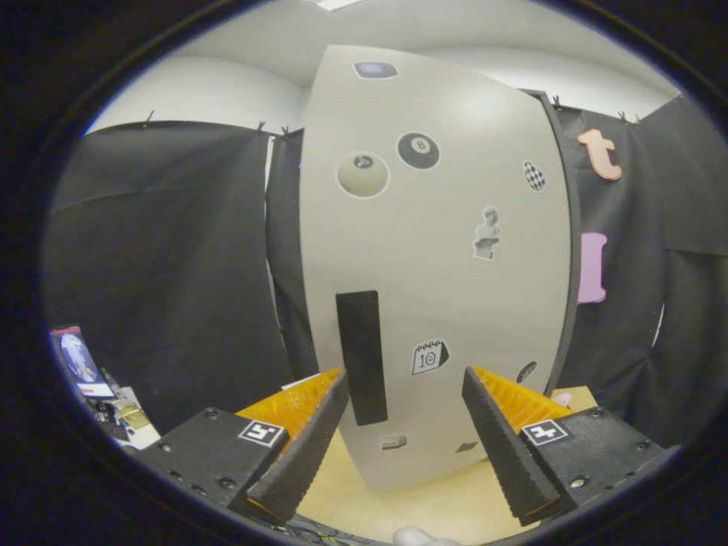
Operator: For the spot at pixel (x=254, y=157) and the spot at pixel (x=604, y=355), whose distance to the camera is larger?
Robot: the spot at pixel (x=254, y=157)
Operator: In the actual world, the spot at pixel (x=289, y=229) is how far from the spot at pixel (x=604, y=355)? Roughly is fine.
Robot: 161 centimetres
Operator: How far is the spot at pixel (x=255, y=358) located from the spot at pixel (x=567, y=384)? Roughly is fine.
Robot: 151 centimetres
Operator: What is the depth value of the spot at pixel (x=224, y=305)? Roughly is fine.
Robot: 98 centimetres
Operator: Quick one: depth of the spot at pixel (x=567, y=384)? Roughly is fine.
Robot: 78 centimetres
